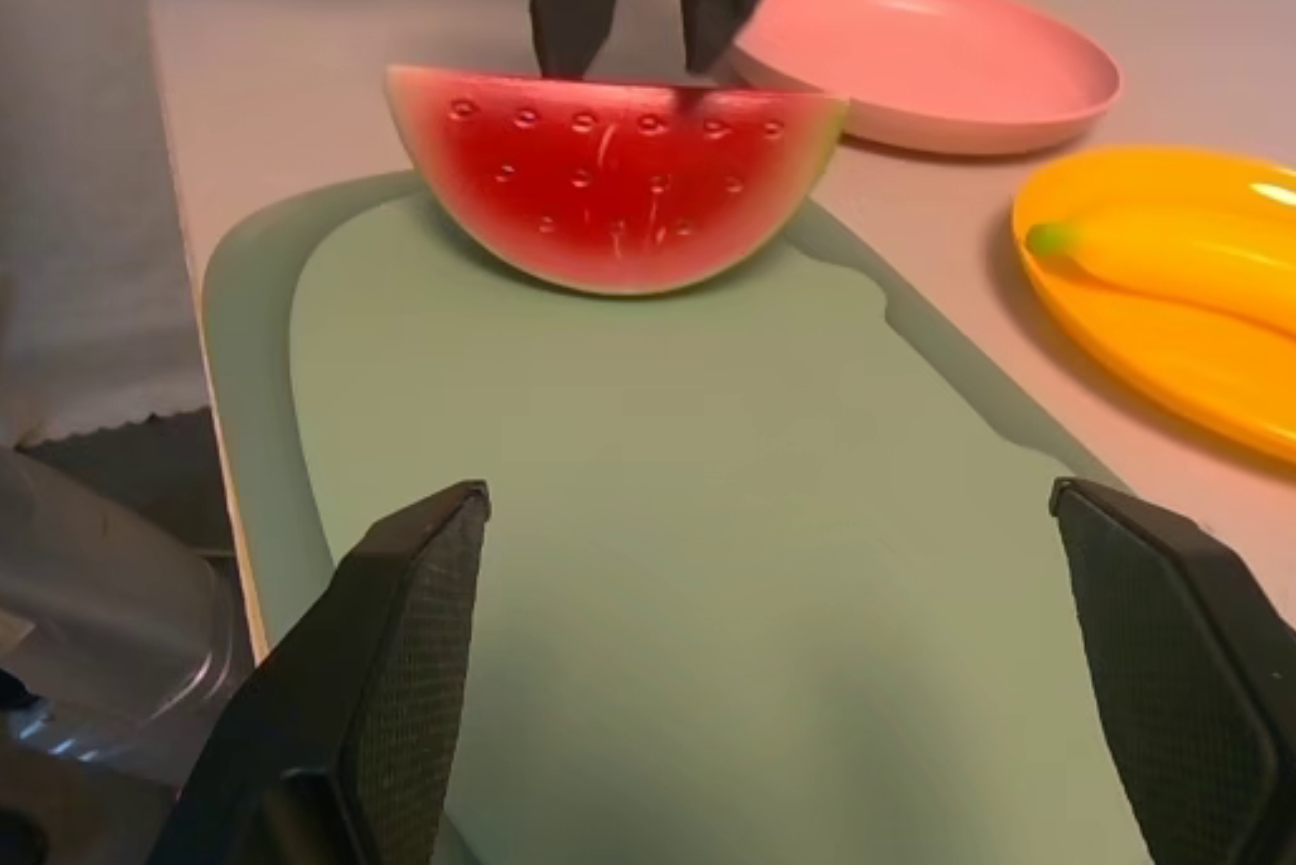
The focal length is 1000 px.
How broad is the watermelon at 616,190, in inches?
roughly 2.4 in

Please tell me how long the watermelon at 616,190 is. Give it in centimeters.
roughly 11.5 cm

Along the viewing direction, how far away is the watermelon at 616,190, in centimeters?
roughly 29.8 cm

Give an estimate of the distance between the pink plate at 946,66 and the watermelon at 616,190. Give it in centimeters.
roughly 24.7 cm

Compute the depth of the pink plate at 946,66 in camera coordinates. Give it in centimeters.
roughly 46.9 cm

